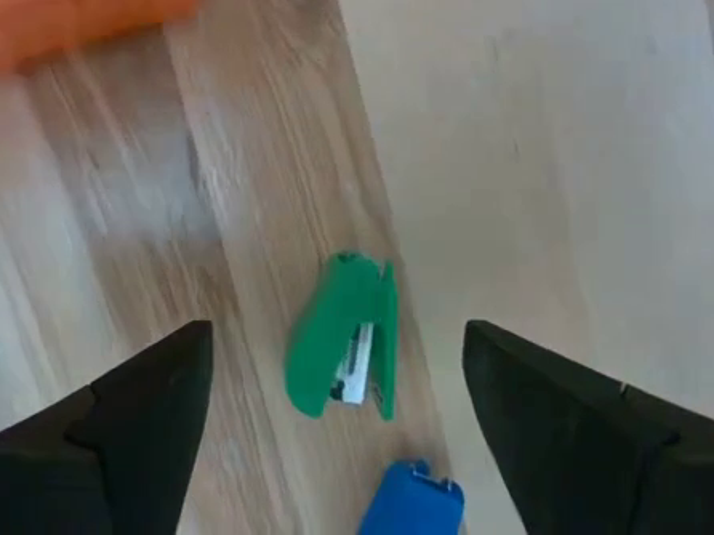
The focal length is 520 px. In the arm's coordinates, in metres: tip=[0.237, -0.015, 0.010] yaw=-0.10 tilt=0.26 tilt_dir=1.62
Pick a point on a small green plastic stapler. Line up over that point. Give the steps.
Small green plastic stapler: at (343, 338)
Where the gripper would land: (340, 327)
Error right in the picture ≈ 0.001 m
Error up in the picture ≈ -0.002 m
Picture right, in the arm's axes = (cos(yaw), sin(yaw)) = (cos(-0.10), sin(-0.10)) = (0.995, -0.100)
Picture up, in the arm's axes = (-sin(yaw), cos(yaw)) = (0.100, 0.995)
Move = error right × picture right + error up × picture up = 0.001 × (0.995, -0.100) + (-0.002) × (0.100, 0.995) = (0.001, -0.002) m
New position = tip + move = (0.237, -0.015) + (0.001, -0.002) = (0.238, -0.017) m
Distance to move = √(0.001² + (-0.002)²) = 0.002 m
Lined up already (within 0.02 m)? 0.002 < 0.02, so yes
